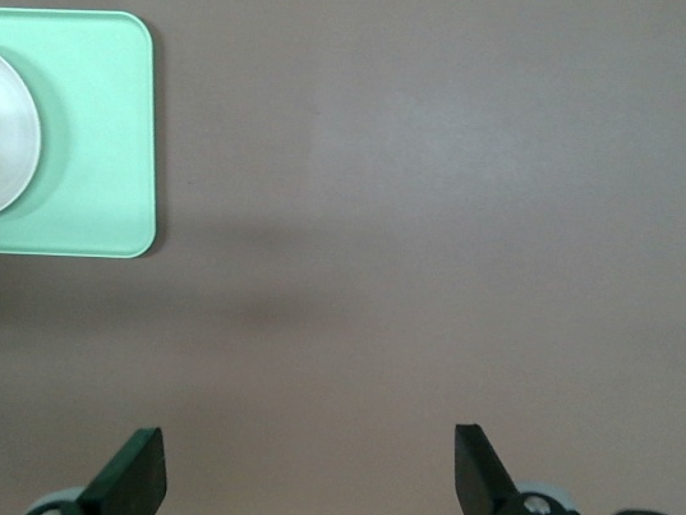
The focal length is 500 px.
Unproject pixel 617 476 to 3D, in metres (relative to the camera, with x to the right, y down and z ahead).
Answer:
(0.329, 0.261, 0.588)

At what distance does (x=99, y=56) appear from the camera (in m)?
0.531

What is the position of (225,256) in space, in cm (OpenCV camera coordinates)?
(-13.4, -0.2, 56.3)

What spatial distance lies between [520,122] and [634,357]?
0.300 meters

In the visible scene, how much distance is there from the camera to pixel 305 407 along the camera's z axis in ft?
1.927

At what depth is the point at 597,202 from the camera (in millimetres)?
540

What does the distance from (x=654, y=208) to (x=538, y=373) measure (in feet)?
0.734

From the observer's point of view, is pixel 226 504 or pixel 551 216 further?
pixel 226 504

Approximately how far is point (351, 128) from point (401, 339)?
0.800 ft

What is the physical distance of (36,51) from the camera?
0.532m

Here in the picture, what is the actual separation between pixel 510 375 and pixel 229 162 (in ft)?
1.318

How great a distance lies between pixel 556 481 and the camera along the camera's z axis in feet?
1.940

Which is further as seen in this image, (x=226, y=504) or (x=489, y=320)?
(x=226, y=504)

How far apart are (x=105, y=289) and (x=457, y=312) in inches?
16.09

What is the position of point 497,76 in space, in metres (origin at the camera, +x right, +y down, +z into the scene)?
(0.165, -0.194, 0.523)

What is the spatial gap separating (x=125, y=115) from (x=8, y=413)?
391mm

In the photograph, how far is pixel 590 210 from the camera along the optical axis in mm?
542

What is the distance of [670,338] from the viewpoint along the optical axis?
1.838 feet

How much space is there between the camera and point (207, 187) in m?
0.552

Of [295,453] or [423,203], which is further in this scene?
[295,453]

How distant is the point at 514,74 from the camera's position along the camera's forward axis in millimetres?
523
